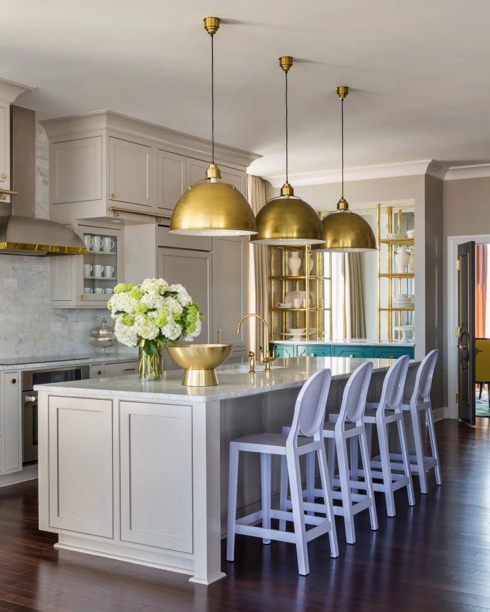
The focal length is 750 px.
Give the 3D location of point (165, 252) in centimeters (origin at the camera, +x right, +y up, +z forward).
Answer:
(-71, 47, 662)

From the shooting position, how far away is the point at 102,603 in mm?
3248

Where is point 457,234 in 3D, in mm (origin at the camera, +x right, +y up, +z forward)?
(2406, 814, 8477)

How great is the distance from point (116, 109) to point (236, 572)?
12.2 ft

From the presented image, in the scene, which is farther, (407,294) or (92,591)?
(407,294)

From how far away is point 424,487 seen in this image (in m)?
5.12

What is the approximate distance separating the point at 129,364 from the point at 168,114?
82.6 inches

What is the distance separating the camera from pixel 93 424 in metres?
3.88

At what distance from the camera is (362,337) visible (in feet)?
35.9

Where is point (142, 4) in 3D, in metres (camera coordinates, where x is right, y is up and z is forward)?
(-0.53, 1.56, 3.87)

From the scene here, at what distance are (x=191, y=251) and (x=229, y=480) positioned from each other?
342 cm

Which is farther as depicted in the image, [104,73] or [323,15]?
[104,73]

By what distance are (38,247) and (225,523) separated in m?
2.67

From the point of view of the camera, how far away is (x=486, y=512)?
4633 millimetres

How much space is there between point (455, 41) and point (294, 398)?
2399 millimetres

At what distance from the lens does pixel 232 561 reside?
3775mm

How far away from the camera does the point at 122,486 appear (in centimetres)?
377

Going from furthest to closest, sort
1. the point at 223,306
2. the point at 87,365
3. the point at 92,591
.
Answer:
the point at 223,306, the point at 87,365, the point at 92,591

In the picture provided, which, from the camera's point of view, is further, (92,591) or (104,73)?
(104,73)

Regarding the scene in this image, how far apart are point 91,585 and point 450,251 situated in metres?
6.21

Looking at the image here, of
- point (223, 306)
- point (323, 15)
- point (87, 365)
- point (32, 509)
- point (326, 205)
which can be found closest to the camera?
point (323, 15)

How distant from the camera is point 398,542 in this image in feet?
13.3

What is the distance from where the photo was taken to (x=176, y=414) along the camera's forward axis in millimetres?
3586
